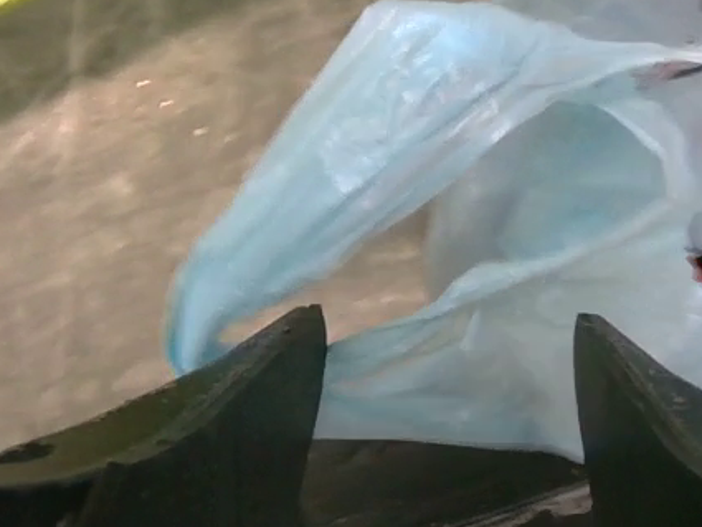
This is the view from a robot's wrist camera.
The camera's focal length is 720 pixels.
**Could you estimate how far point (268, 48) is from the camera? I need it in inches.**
Looks like 11.0in.

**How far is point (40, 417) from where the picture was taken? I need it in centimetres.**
Looks like 29.2cm.

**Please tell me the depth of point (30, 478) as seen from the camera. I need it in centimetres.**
Close to 6.7cm.

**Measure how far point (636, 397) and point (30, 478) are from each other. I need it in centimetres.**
It's about 7.0cm.

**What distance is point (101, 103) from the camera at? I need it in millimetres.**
276mm from the camera.

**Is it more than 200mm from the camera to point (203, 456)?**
No.

